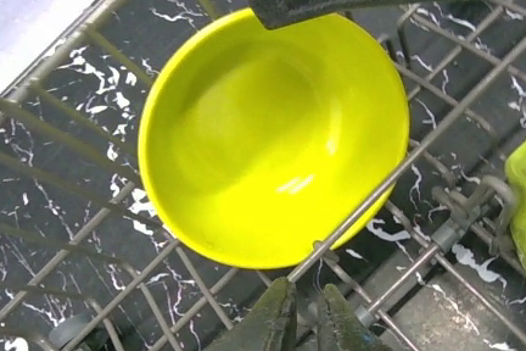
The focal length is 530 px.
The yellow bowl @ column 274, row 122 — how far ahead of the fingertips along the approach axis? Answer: Roughly 10.7cm.
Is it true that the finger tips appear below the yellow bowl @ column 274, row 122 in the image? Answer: Yep.
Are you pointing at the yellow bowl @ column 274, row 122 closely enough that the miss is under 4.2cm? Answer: Yep
